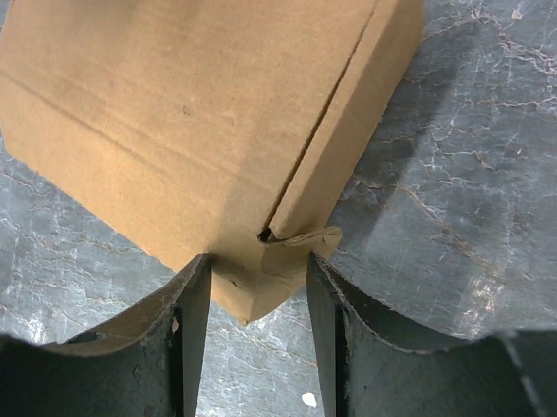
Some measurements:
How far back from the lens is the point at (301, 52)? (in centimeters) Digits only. 12.4
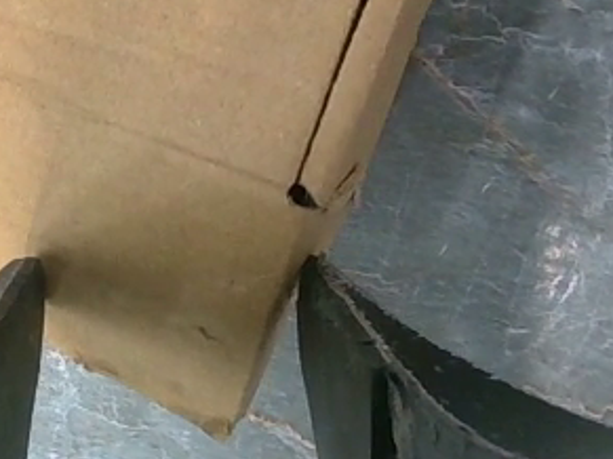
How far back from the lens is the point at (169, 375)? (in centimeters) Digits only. 14.6
